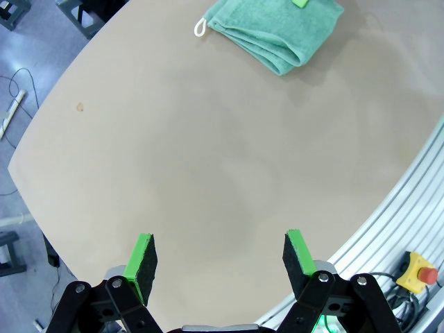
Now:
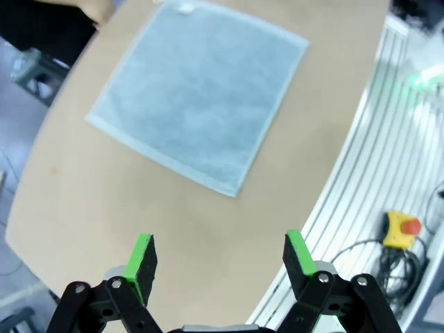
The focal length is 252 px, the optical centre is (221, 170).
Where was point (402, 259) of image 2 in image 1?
[405, 302]
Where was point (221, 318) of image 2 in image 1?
[222, 316]
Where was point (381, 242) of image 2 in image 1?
[395, 280]
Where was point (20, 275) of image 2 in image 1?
[14, 198]
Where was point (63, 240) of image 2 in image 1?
[71, 188]
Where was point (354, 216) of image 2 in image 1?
[378, 246]
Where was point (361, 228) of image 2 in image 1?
[380, 260]
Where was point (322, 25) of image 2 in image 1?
[413, 44]
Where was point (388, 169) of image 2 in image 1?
[424, 210]
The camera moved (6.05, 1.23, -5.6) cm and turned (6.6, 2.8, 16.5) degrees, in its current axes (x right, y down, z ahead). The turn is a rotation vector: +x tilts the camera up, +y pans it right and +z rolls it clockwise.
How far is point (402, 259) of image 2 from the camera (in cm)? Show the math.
In image 1: (405, 302)
Lens distortion: too large to triangulate
Depth ≈ 49.4 cm
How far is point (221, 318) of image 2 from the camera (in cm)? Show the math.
In image 1: (222, 316)
Lens distortion: too large to triangulate
Depth ≈ 40.3 cm
